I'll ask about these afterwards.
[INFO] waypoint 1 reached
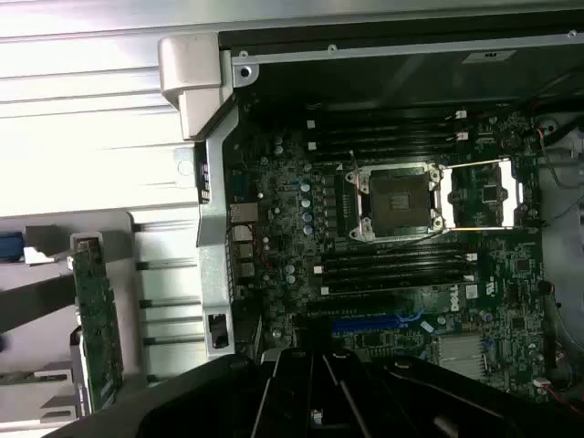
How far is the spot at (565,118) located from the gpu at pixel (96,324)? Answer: 50.0 centimetres
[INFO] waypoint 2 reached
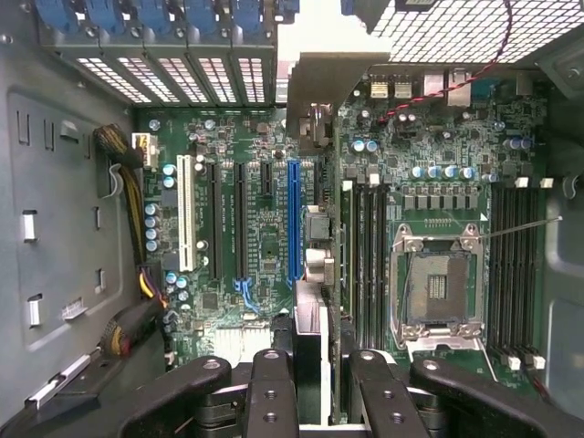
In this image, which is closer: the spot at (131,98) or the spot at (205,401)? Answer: the spot at (205,401)
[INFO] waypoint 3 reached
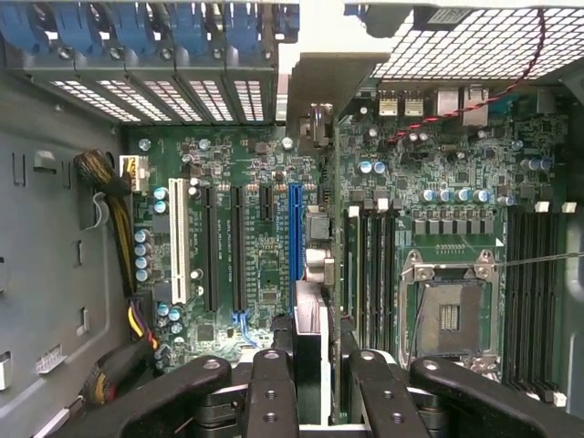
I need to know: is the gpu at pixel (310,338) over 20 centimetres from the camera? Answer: no
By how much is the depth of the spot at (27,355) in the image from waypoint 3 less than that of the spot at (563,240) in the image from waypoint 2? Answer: 12.6 centimetres
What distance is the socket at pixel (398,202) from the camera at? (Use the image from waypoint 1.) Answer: 35.2 centimetres
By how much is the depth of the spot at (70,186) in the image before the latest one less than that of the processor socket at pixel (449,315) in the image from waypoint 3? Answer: 7.9 centimetres
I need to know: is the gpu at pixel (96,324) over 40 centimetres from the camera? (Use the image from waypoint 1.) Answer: no
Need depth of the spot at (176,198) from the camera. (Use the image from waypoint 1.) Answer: 36.8 centimetres
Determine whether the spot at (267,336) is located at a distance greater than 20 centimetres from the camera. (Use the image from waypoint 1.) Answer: yes
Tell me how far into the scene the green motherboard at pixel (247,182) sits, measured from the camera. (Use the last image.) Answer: 25.7 centimetres
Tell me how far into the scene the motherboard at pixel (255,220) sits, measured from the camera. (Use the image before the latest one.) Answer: 28.1 centimetres
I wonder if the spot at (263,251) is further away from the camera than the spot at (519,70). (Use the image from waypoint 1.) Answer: yes
